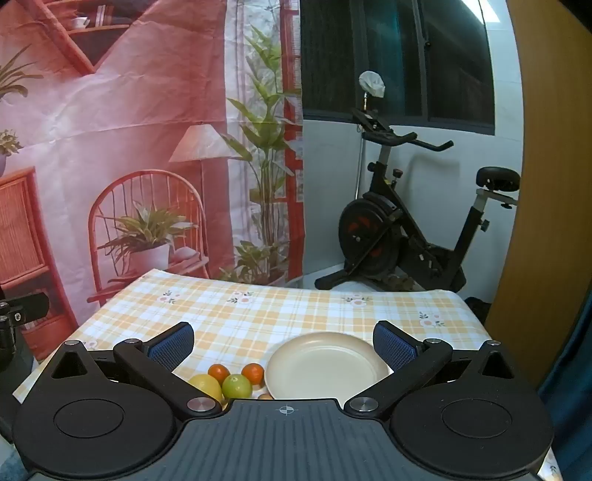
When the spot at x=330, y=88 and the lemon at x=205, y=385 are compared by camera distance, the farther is the spot at x=330, y=88.
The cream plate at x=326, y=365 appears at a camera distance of 440 mm.
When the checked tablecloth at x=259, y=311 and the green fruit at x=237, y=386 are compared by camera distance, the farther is the checked tablecloth.
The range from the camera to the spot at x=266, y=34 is 815 mm.
